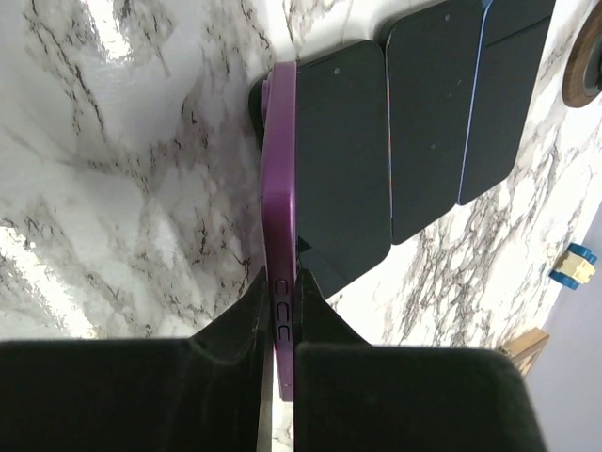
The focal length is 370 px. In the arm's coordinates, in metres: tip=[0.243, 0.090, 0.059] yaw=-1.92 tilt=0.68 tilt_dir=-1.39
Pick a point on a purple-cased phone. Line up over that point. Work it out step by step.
Purple-cased phone: at (278, 94)
Going straight down, the gripper lands at: (234, 226)
Gap right in the image ≈ -0.009 m, after correcting for the viewing angle (in raw pixels, the point is right of the landing spot)
Gap up in the image ≈ 0.073 m
Image right, in the arm's axes = (cos(yaw), sin(yaw)) = (cos(-1.92), sin(-1.92)) = (-0.342, -0.940)
Image up, in the arm's axes = (-sin(yaw), cos(yaw)) = (0.940, -0.342)
Move = gap right × image right + gap up × image up = -0.009 × (-0.342, -0.940) + 0.073 × (0.940, -0.342) = (0.072, -0.017) m
Target = tip + move = (0.243, 0.090) + (0.072, -0.017) = (0.315, 0.073) m
Distance to move = √(0.072² + (-0.017)²) = 0.074 m
Already lined up (within 0.02 m)? 0.074 ≥ 0.02, so no
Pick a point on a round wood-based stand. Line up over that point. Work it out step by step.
Round wood-based stand: at (581, 84)
Going straight down, the gripper lands at: (234, 226)
Gap right in the image ≈ 0.316 m
Gap up in the image ≈ 0.037 m
Image right, in the arm's axes = (cos(yaw), sin(yaw)) = (cos(-1.92), sin(-1.92)) = (-0.342, -0.940)
Image up, in the arm's axes = (-sin(yaw), cos(yaw)) = (0.940, -0.342)
Move = gap right × image right + gap up × image up = 0.316 × (-0.342, -0.940) + 0.037 × (0.940, -0.342) = (-0.073, -0.310) m
Target = tip + move = (0.243, 0.090) + (-0.073, -0.310) = (0.170, -0.220) m
Distance to move = √((-0.073)² + (-0.310)²) = 0.318 m
Already lined up (within 0.02 m)? 0.318 ≥ 0.02, so no
